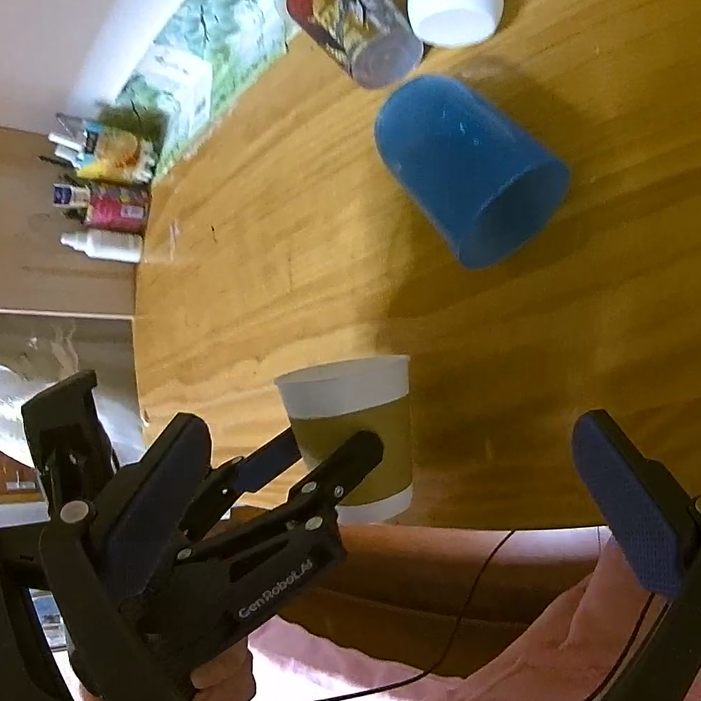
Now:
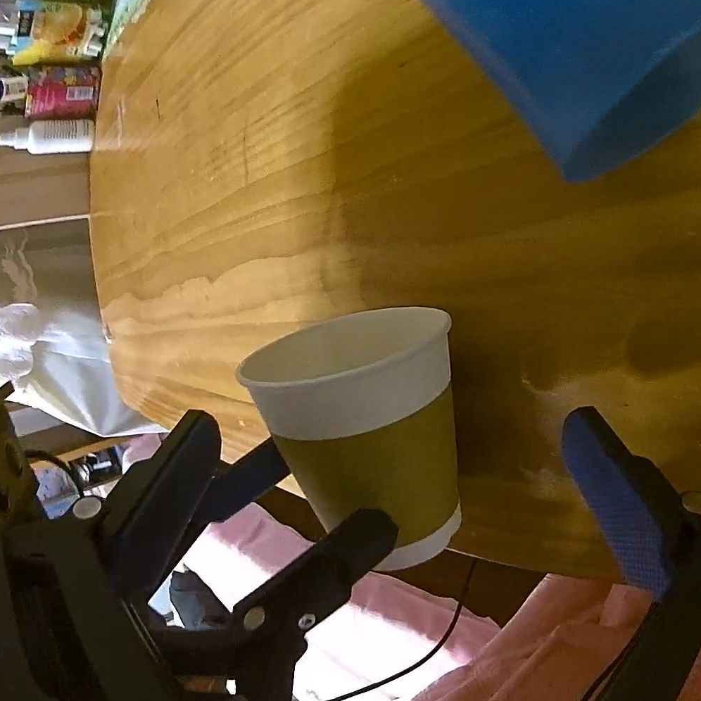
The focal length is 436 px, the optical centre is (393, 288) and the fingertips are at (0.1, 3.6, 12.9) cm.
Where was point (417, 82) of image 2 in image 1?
[401, 223]
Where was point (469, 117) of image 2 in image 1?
[430, 241]
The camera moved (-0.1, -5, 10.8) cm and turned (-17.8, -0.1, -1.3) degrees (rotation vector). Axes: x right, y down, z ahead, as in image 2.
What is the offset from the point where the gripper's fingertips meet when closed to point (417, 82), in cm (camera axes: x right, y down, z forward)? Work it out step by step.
Same point in image 1: (401, 223)
Lens distortion: too large to triangulate
Depth by eye ~ 15.0 cm
Right of the camera ~ 0.9 cm
Down from the camera ~ -7.7 cm
Offset = (right, down, depth) - fingertips = (0.9, -7.7, 15.0) - (0.1, 3.6, 12.9) = (0.8, -11.3, 2.1) cm
Between the fingers? no
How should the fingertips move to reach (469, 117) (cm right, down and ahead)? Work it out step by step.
Same point in image 1: (430, 241)
Lens distortion: too large to triangulate
Depth by eye ~ 14.0 cm
Right of the camera ~ 2.6 cm
Down from the camera ~ -5.9 cm
Offset = (right, down, depth) - fingertips = (2.6, -5.9, 14.0) - (0.1, 3.6, 12.9) = (2.5, -9.5, 1.1) cm
Between the fingers? no
